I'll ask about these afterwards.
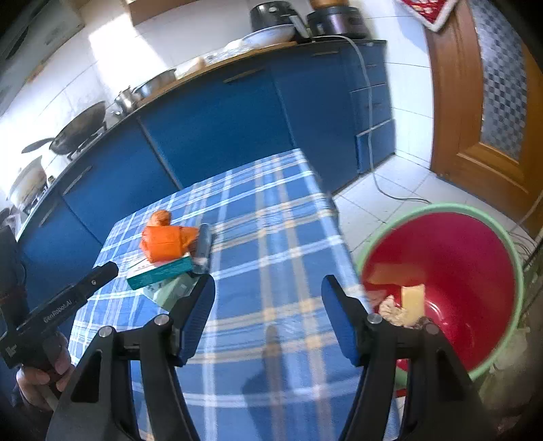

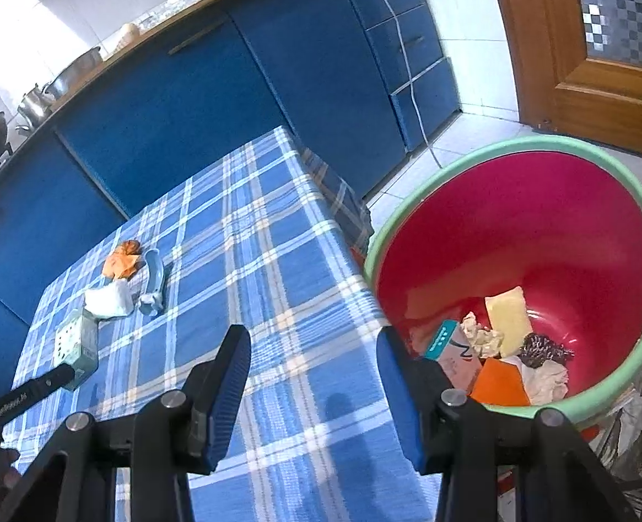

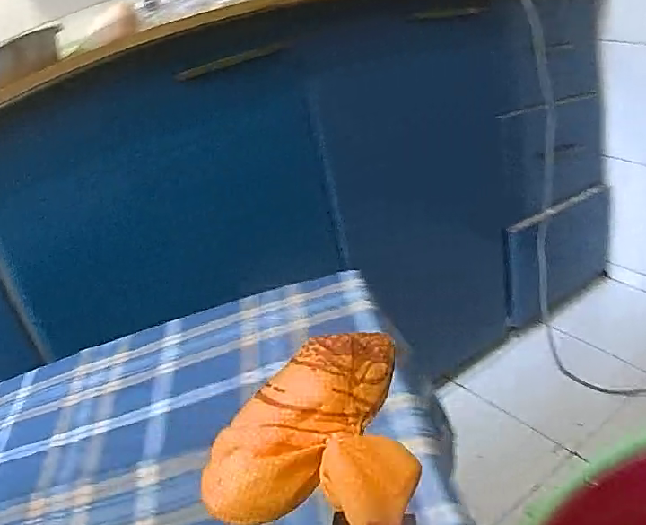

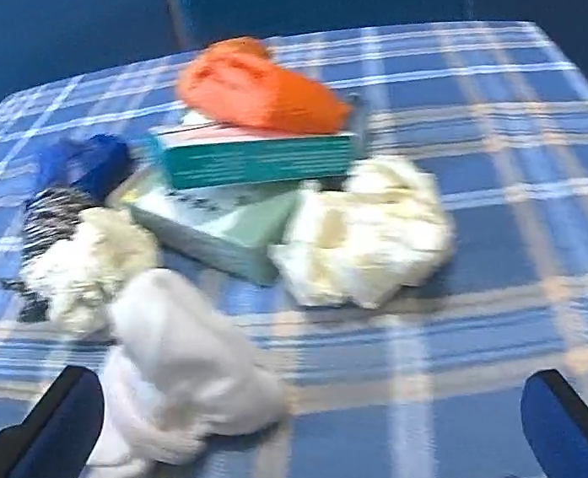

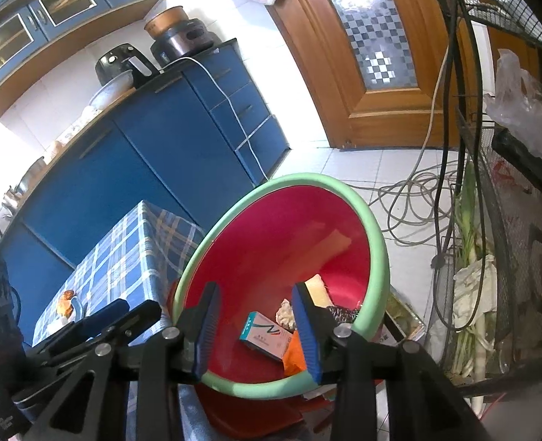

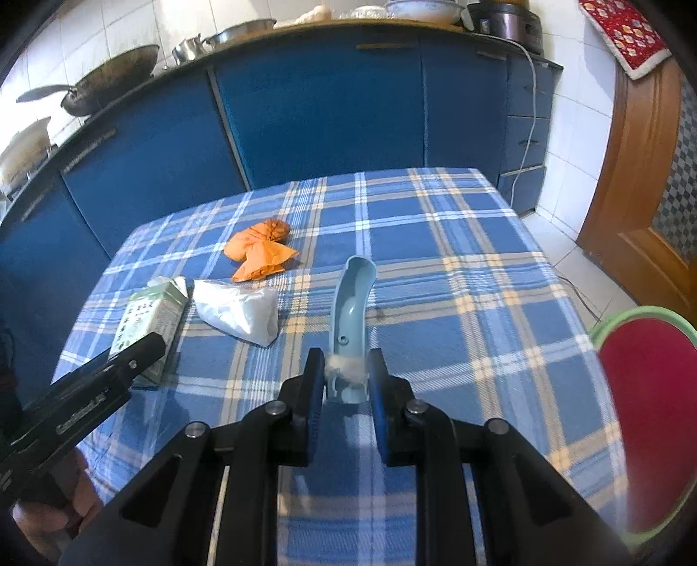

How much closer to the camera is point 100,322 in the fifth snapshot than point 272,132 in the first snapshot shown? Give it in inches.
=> 22.5
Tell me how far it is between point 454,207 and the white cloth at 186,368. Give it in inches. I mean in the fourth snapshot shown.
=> 6.3
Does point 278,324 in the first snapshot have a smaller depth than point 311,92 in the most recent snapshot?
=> Yes
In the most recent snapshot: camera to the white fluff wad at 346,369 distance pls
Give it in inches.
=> 4.6
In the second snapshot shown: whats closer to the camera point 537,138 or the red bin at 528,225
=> point 537,138
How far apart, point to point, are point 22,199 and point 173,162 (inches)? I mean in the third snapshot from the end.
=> 7.5
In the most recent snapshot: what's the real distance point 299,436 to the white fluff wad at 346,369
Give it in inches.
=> 2.0
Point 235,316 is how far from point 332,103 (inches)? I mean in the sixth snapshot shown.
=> 20.0
